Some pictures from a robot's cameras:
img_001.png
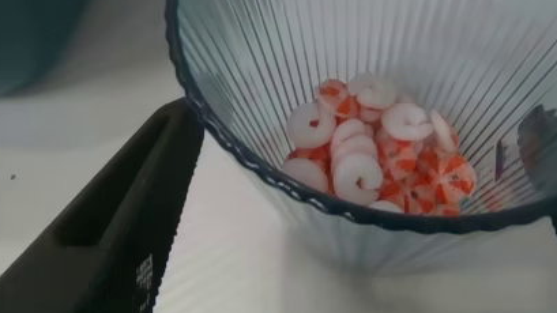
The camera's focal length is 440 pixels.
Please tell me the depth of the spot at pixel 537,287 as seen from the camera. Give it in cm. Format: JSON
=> {"estimate_cm": 15.2}
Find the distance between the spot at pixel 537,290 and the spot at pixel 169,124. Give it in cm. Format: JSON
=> {"estimate_cm": 13.9}
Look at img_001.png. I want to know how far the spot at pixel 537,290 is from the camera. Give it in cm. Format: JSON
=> {"estimate_cm": 15.2}
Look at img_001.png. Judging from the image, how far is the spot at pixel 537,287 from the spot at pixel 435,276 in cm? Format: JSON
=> {"estimate_cm": 3.7}
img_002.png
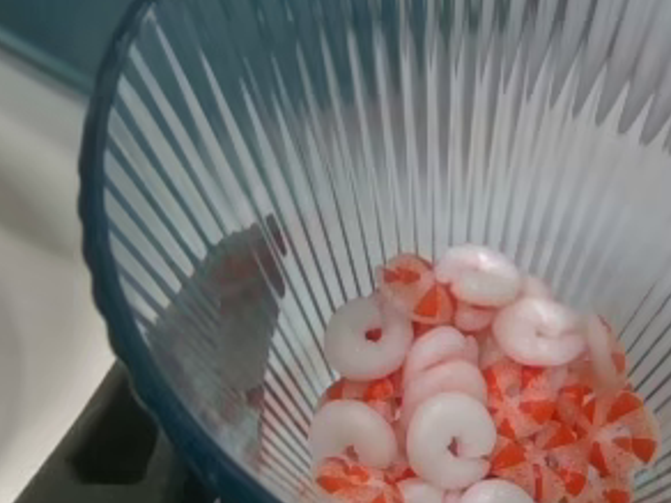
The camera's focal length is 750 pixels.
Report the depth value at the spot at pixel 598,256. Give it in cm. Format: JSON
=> {"estimate_cm": 14.2}
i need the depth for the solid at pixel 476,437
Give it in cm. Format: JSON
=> {"estimate_cm": 12.5}
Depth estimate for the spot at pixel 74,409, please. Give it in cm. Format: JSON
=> {"estimate_cm": 27.4}
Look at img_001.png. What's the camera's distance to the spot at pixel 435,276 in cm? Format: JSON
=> {"estimate_cm": 15.7}
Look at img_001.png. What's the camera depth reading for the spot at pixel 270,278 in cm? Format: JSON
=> {"estimate_cm": 16.3}
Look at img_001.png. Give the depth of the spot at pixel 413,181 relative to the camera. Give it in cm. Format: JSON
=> {"estimate_cm": 14.4}
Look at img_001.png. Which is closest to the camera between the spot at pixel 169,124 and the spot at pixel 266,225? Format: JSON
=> {"estimate": "spot at pixel 169,124"}
